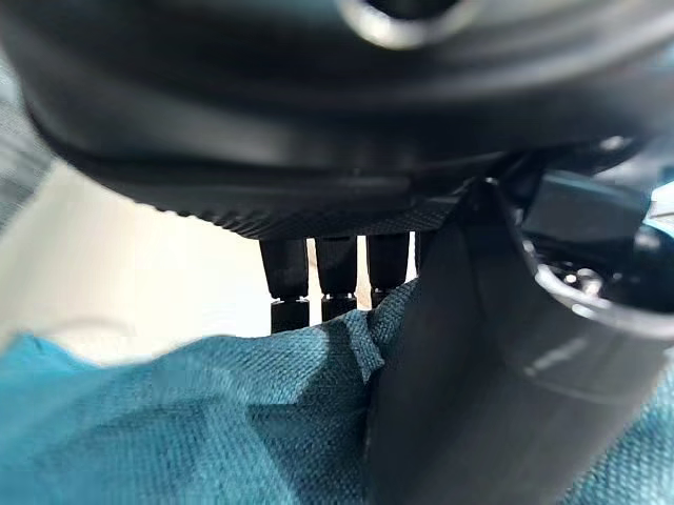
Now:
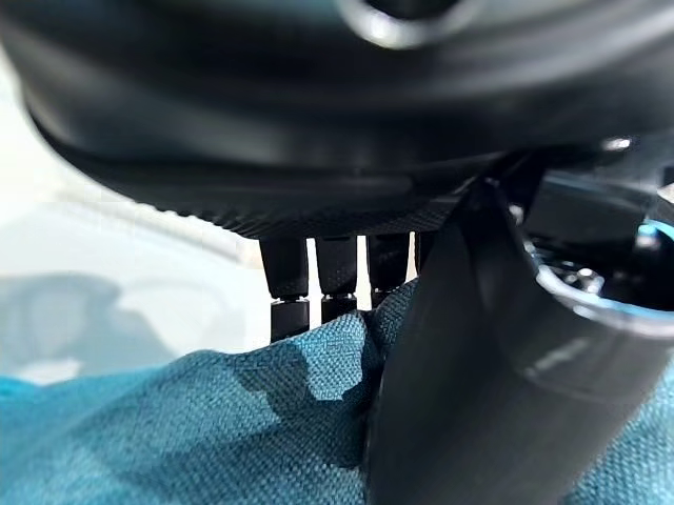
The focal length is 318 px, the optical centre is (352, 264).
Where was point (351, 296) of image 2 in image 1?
on the gripper
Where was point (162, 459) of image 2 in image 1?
out of view
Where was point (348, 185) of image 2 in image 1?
on the gripper
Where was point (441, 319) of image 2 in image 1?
on the gripper
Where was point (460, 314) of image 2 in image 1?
on the gripper
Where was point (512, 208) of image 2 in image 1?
on the gripper
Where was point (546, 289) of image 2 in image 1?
on the gripper
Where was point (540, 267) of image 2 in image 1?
on the gripper
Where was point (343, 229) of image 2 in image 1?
on the gripper
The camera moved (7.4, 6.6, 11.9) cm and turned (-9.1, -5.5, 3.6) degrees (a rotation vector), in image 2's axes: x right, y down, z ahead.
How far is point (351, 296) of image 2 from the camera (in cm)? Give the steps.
In image 1: it moves with the camera, so can't triangulate
Estimated depth ~ 13.4 cm
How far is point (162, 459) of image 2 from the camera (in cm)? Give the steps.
In image 1: out of view, so can't triangulate
Estimated depth ~ 7.0 cm
